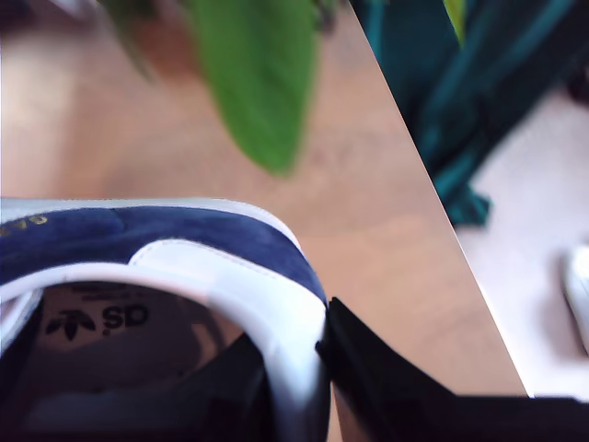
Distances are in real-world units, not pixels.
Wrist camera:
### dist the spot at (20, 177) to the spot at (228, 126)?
0.213 m

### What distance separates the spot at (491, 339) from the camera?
0.371 m

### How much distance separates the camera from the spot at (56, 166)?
0.417 m

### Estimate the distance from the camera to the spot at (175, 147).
0.413 m

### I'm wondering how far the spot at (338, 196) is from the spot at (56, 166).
0.280 m

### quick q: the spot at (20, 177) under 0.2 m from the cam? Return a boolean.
false

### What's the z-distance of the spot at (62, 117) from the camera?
0.423 m

